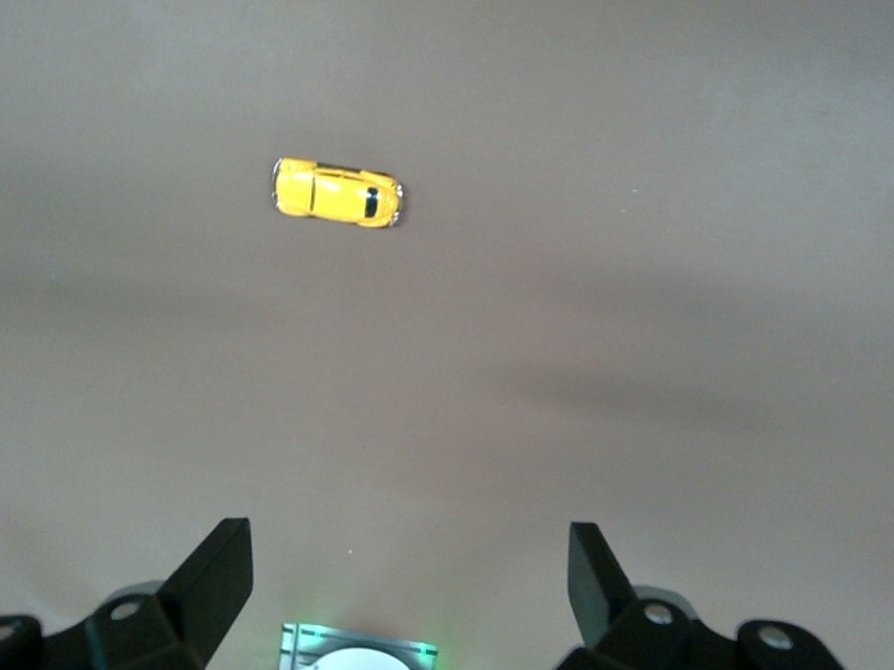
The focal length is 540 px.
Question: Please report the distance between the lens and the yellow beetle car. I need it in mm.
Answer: 449

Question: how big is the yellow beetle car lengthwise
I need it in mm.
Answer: 109

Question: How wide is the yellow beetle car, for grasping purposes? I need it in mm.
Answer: 46

